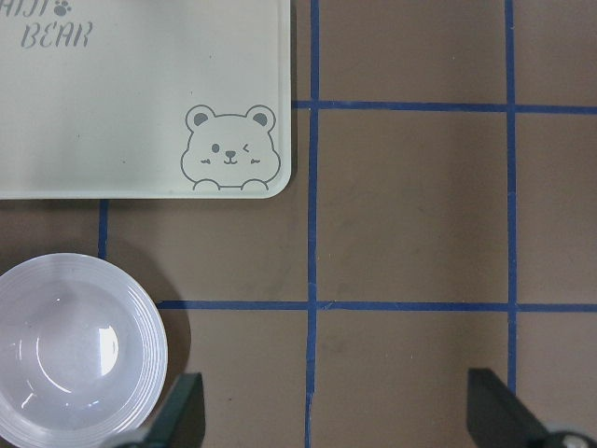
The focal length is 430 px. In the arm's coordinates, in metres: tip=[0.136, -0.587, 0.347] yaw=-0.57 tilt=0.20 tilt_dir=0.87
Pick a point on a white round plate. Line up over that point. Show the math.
White round plate: pixel (84, 347)
Spot straight below the gripper: (304, 299)
Error right in the image ≈ -0.256 m
Error up in the image ≈ -0.050 m
Image right, in the arm's axes = (cos(yaw), sin(yaw)) = (cos(-0.57), sin(-0.57)) = (0.842, -0.540)
Image up, in the arm's axes = (-sin(yaw), cos(yaw)) = (0.540, 0.842)
Move = error right · image right + error up · image up = -0.256 · (0.842, -0.540) + (-0.050) · (0.540, 0.842) = (-0.243, 0.096) m
Goal = tip + move = (0.136, -0.587) + (-0.243, 0.096) = (-0.107, -0.491) m
Length of the move = √((-0.243)² + 0.096²) = 0.261 m
Lined up already (within 0.02 m)? 0.261 ≥ 0.02, so no
